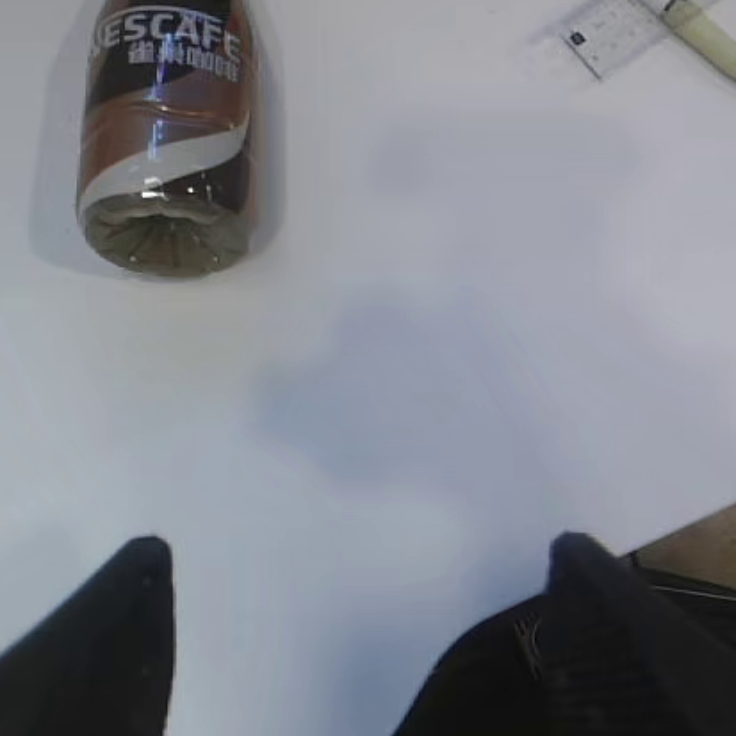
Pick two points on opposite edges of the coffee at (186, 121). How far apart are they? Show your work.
Real size ≈ 5.2 cm
Edge pixels: (84, 115), (251, 126)
Size in pixels = √((251 − 84)² + (126 − 115)²) = 167 px
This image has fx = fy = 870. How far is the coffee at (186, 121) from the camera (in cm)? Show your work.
Depth = focal length × real size / size in pixels = 870 × 5.2 / 167 = 27.1 cm
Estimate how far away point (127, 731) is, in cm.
9.7
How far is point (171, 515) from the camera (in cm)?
29.7
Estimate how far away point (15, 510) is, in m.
0.293
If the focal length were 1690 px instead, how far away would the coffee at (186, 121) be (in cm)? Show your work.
Depth = focal length × real size / size in pixels = 1690 × 5.2 / 167 = 52.6 cm
